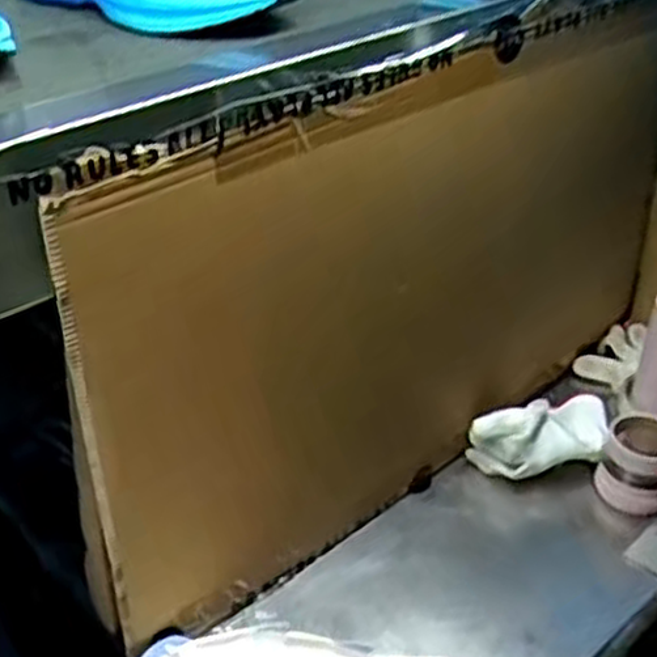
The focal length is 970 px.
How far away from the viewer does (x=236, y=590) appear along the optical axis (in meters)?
0.760

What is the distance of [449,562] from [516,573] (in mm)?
60

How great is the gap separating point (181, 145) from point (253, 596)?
1.292 ft

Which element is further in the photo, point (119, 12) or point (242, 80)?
point (119, 12)

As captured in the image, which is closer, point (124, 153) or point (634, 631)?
point (124, 153)

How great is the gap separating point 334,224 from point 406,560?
0.992 ft

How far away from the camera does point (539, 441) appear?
0.910m

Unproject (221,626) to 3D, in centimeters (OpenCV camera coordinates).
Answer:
(-8.6, 24.0, 77.6)

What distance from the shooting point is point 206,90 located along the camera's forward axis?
552mm

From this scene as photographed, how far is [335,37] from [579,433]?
1.555 ft

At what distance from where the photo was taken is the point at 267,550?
0.798 meters

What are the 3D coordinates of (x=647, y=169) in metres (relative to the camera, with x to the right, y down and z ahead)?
(0.336, -0.168, 1.050)

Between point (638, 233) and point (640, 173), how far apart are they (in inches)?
2.86

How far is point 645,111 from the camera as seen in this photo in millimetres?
997

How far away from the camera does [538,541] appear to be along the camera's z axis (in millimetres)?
898

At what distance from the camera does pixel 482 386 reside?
0.938 m

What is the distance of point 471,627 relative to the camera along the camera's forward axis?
774mm

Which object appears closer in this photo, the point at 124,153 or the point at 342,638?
the point at 124,153

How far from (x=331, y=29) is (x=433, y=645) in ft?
1.522

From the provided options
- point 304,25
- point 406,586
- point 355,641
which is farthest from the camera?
point 406,586

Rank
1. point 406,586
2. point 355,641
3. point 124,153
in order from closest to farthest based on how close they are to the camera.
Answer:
point 124,153
point 355,641
point 406,586

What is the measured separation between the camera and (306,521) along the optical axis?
82.1 centimetres

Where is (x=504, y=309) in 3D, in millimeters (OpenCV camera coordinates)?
(164, -18, 920)
